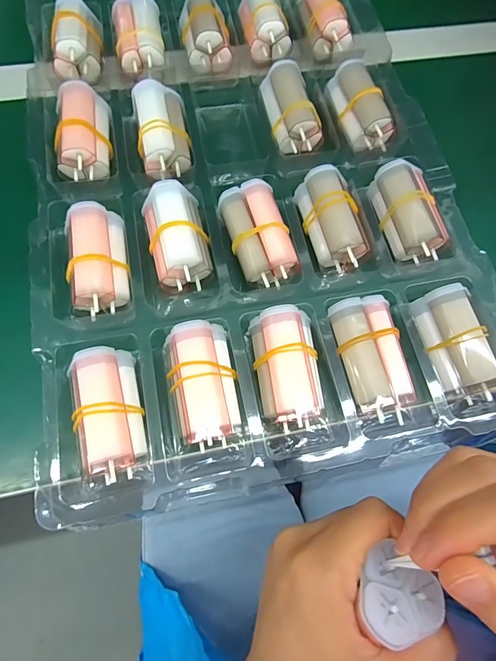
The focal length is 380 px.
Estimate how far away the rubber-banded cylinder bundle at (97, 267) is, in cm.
23.1
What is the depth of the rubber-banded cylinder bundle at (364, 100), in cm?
28.6
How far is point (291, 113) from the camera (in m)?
0.270
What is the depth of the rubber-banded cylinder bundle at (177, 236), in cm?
24.1
